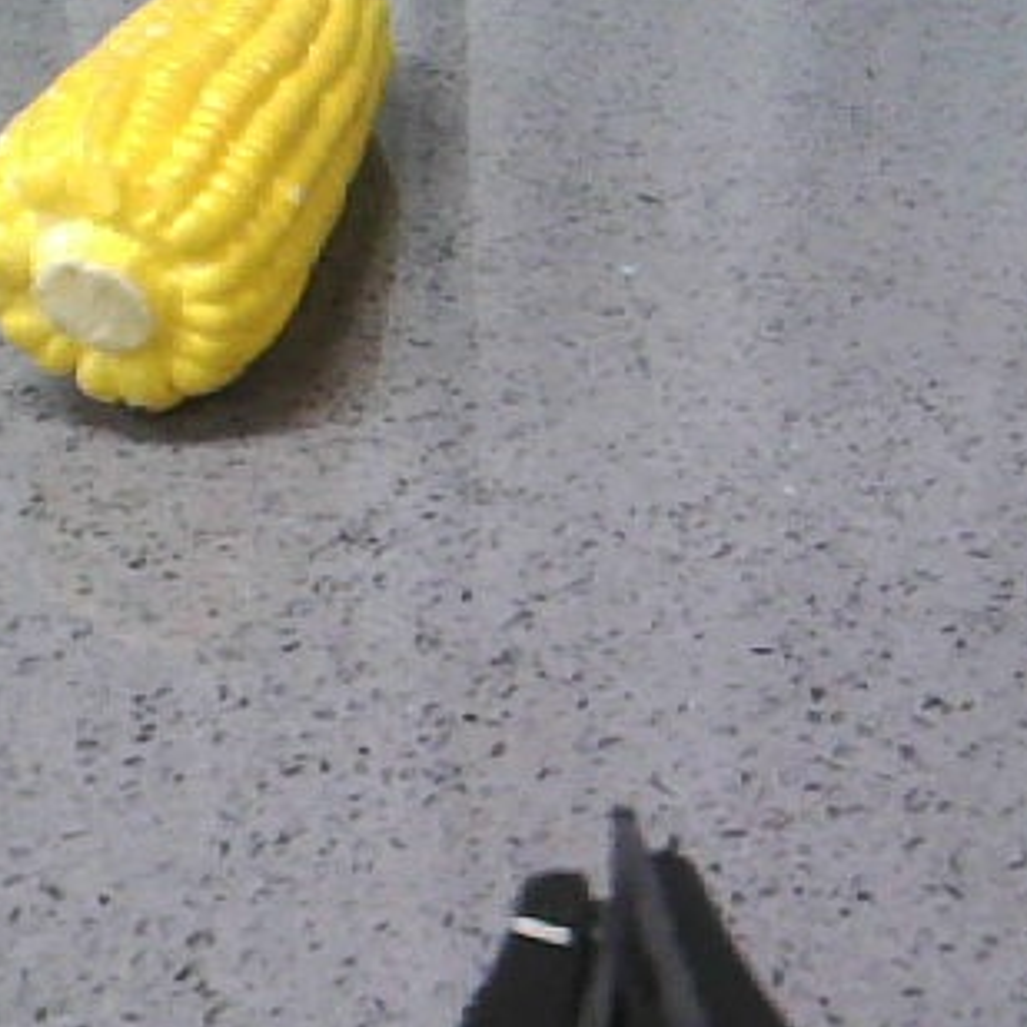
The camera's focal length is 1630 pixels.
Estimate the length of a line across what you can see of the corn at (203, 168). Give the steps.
Actual size ~ 5.3 cm
Endpoints: (88, 53), (307, 272)
Apparent size = sqrt((307 - 88)**2 + (272 - 53)**2) = 310 px
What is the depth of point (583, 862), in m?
0.19
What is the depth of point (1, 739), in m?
0.20
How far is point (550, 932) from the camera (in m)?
0.10
